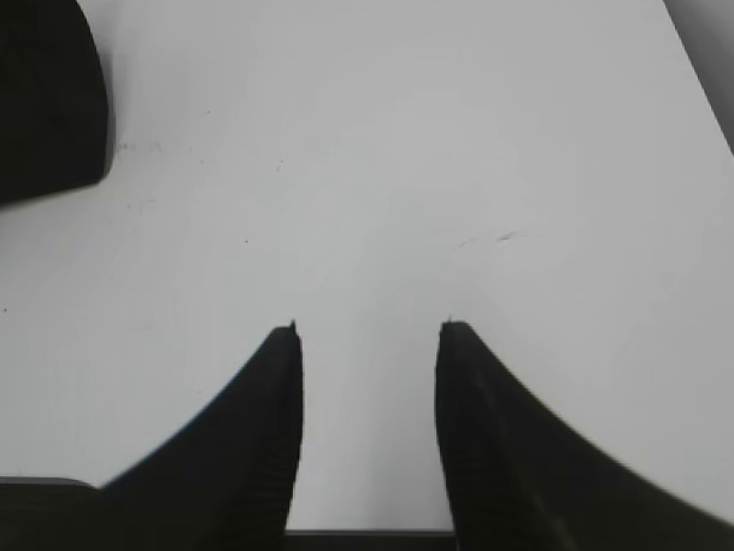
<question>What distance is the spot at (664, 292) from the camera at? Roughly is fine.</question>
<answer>14 in</answer>
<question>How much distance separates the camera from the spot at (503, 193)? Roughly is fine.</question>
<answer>16 in</answer>
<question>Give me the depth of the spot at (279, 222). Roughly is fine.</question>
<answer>16 in</answer>
